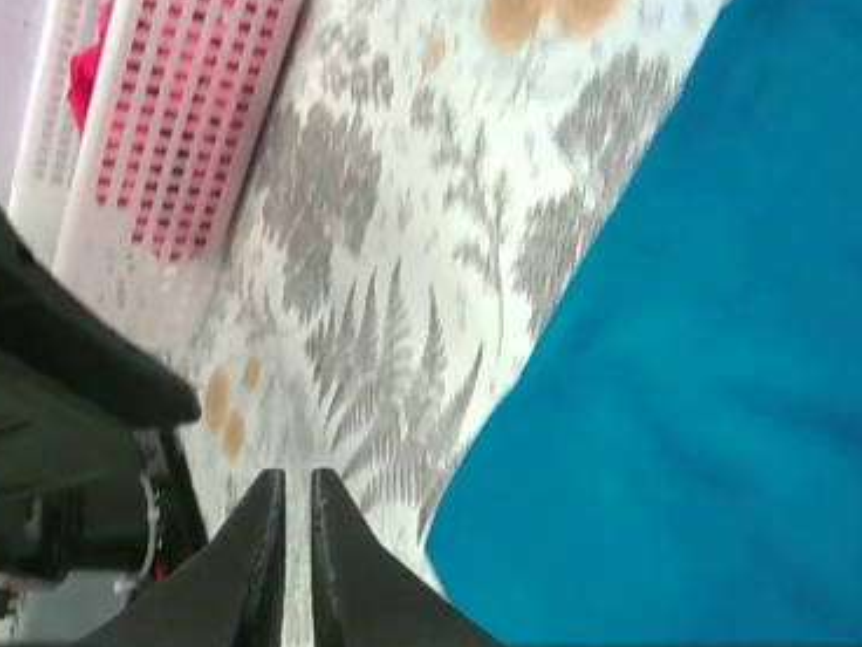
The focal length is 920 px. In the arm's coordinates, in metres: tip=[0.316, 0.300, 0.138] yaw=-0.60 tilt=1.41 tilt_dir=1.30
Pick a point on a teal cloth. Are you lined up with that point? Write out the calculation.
Teal cloth: at (769, 437)
Going straight down, the gripper lands at: (783, 534)
Offset right in the picture ≈ 0.000 m
Offset up in the picture ≈ 0.022 m
Picture right, in the arm's axes = (cos(yaw), sin(yaw)) = (cos(-0.60), sin(-0.60)) = (0.825, -0.565)
Picture up, in the arm's axes = (-sin(yaw), cos(yaw)) = (0.565, 0.825)
Move = offset right × picture right + offset up × picture up = 0.000 × (0.825, -0.565) + 0.022 × (0.565, 0.825) = (0.012, 0.018) m
Goal = tip + move = (0.316, 0.300) + (0.012, 0.018) = (0.328, 0.318) m
Distance to move = √(0.012² + 0.018²) = 0.022 m
Lined up (within 0.02 m)? 0.022 ≥ 0.02, so no
